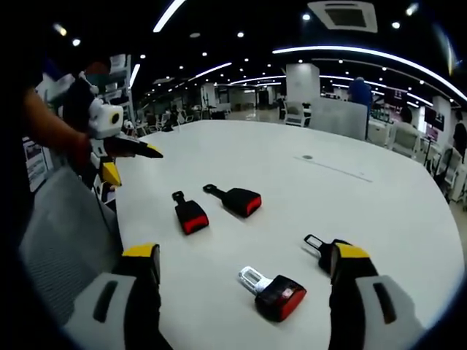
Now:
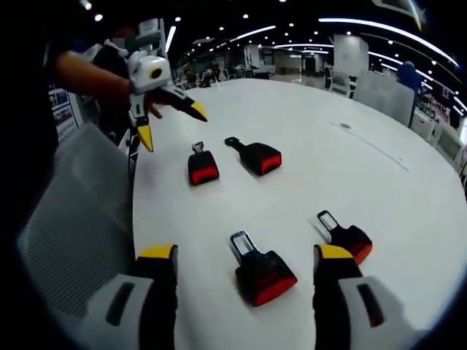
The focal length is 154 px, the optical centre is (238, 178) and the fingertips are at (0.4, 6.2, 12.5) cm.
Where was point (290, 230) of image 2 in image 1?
[285, 257]
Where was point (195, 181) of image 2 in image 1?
[188, 230]
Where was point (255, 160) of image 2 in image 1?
[238, 204]
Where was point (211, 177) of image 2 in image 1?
[203, 225]
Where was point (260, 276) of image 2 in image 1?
[277, 296]
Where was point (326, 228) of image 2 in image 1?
[314, 247]
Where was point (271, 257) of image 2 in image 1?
[280, 279]
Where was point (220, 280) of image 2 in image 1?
[242, 311]
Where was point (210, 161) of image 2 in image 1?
[198, 210]
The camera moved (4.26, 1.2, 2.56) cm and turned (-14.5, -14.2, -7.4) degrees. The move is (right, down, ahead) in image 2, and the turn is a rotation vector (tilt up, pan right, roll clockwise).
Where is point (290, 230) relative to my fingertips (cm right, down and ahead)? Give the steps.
Match in image 1: (285, 257)
Lens distortion: too large to triangulate
Estimated depth ≈ 17.7 cm
Right of the camera ≈ 6.4 cm
Down from the camera ≈ 6.5 cm
Offset = (right, down, depth) - fingertips = (6.4, 6.5, 17.7) - (0.4, 6.2, 12.5) = (6.0, 0.3, 5.2) cm
Is that point where the fingertips would close? no
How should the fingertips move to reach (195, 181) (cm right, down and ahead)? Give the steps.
Match in image 1: (188, 230)
Lens distortion: too large to triangulate
Estimated depth ≈ 24.9 cm
Right of the camera = (x - centre x) · depth / focal length = (195 - 238) · 24.9 / 154 = -7.0 cm
Down from the camera = (y - centre y) · depth / focal length = (181 - 178) · 24.9 / 154 = 0.5 cm
Offset = (right, down, depth) - fingertips = (-7.0, 0.5, 24.9) - (0.4, 6.2, 12.5) = (-7.4, -5.7, 12.4) cm
Is that point where the fingertips would close? no
